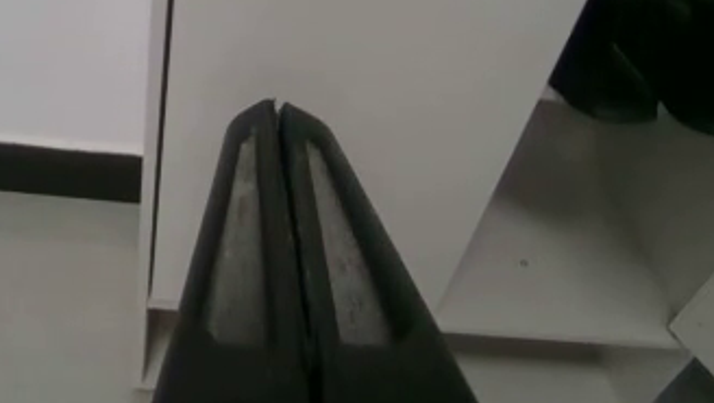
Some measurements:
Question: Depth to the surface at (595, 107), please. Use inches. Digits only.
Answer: 19.7

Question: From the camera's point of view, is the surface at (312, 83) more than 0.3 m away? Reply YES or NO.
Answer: YES

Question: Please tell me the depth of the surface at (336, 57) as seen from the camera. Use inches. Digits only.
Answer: 15.5

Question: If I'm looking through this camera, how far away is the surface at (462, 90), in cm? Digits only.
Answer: 42.8

